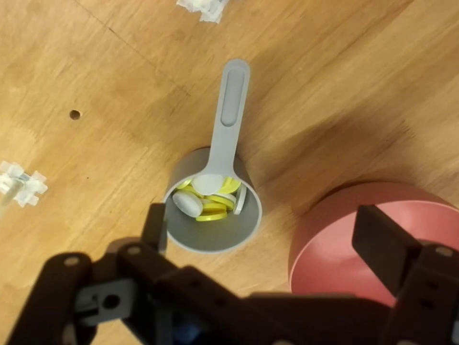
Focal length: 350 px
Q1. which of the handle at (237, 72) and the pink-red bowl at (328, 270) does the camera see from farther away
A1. The pink-red bowl, by depth.

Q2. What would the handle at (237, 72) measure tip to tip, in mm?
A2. Around 86 mm long.

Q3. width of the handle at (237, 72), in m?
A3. Maybe 0.019 m.

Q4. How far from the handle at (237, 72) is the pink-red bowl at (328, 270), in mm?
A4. I'd say 260 mm.

